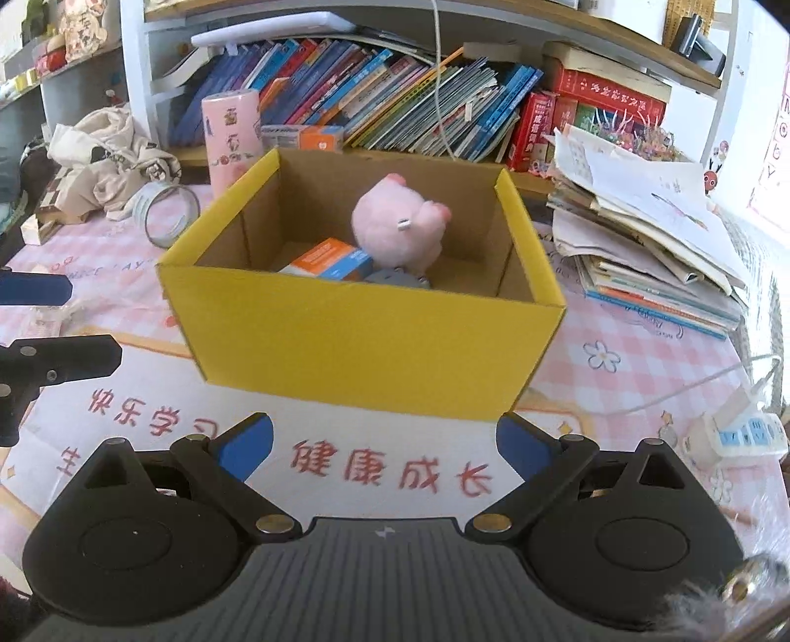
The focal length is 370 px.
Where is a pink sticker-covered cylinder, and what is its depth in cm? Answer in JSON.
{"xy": [231, 121], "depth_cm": 40.2}
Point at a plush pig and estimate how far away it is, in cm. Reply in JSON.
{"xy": [399, 228], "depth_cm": 28.5}
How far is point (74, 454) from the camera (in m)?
0.210
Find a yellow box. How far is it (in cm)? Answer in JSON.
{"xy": [456, 348], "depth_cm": 21.2}
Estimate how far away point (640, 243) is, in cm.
35.8
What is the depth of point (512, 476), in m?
0.235
